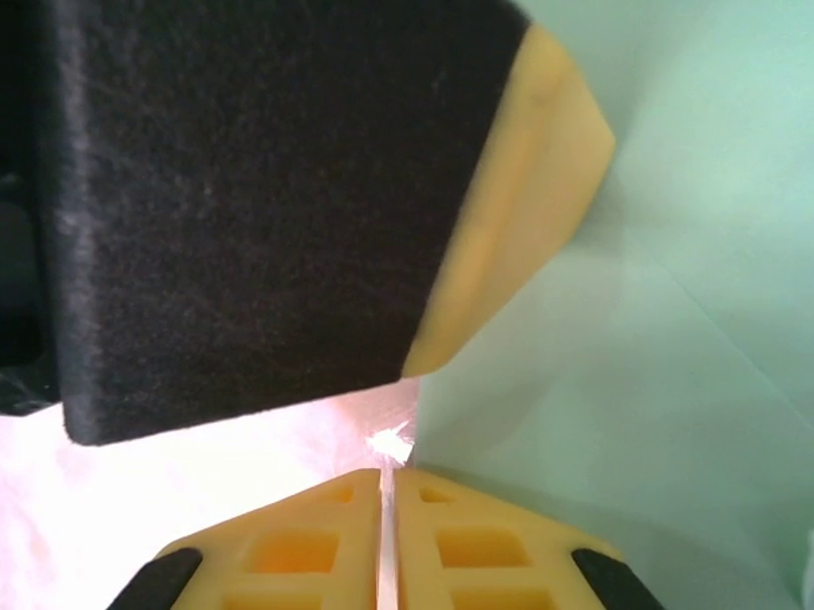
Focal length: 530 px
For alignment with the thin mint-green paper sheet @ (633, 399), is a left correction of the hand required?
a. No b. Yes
a

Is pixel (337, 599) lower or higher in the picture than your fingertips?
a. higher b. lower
b

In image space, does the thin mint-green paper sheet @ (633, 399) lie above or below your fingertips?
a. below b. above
b

